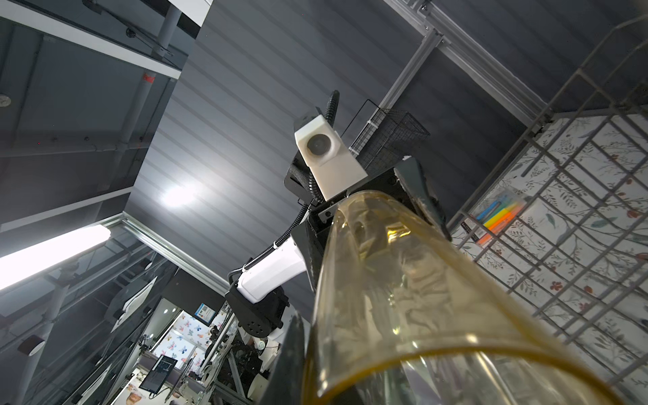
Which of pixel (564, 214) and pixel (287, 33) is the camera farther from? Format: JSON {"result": "pixel (287, 33)"}
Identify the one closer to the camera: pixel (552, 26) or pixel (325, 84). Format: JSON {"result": "pixel (552, 26)"}
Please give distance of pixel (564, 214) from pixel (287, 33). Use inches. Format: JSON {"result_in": 30}
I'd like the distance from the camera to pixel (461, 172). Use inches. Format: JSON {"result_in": 28}
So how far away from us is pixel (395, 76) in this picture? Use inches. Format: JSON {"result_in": 26}
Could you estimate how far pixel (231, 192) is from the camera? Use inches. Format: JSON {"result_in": 30}
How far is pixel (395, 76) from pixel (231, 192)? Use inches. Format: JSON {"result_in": 24}
